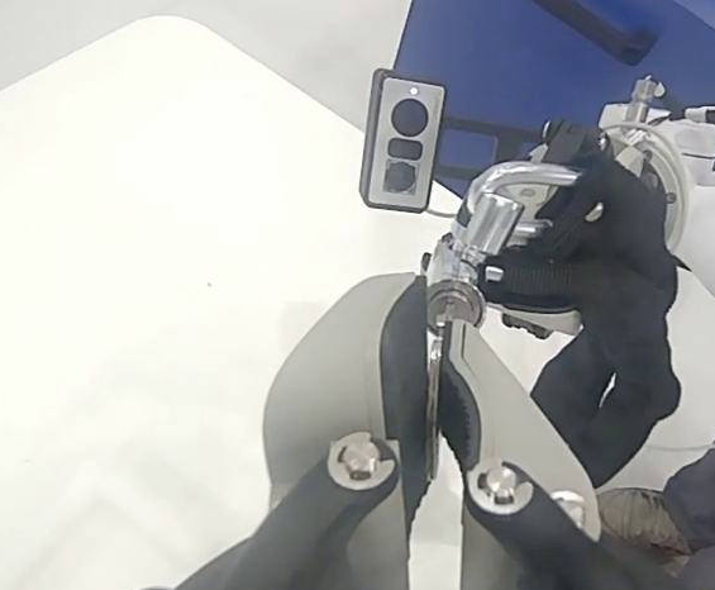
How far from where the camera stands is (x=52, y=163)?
1.732 feet

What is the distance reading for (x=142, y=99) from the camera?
58.5 centimetres

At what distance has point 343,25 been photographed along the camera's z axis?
5.779ft

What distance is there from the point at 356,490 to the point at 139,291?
1.401 ft

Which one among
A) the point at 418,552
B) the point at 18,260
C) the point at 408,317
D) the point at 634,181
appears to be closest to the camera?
the point at 408,317

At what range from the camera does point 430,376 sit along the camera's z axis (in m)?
0.127

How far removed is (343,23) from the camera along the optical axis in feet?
5.799

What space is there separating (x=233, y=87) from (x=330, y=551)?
1.965ft

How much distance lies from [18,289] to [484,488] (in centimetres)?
45.9

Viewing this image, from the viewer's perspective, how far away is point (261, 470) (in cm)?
42.4

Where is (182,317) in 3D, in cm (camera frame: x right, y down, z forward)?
(-13.1, 1.7, 47.6)

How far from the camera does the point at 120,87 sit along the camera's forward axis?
0.589 m

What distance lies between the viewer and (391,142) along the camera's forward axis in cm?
30.1

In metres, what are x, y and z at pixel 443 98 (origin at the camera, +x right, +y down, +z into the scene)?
(0.041, -0.095, 0.293)

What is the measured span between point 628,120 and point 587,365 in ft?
0.481

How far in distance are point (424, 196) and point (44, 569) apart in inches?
12.22

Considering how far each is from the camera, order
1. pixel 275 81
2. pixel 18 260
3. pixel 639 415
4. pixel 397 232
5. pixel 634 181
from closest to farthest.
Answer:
pixel 634 181, pixel 639 415, pixel 18 260, pixel 397 232, pixel 275 81

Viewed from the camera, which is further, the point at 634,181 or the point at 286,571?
the point at 634,181

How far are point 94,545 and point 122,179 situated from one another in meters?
0.294

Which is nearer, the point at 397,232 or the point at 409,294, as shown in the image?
the point at 409,294

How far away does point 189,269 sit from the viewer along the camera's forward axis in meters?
0.500

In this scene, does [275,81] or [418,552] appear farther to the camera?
[275,81]

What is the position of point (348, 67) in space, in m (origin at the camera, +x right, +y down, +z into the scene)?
(-0.022, -0.610, 1.670)
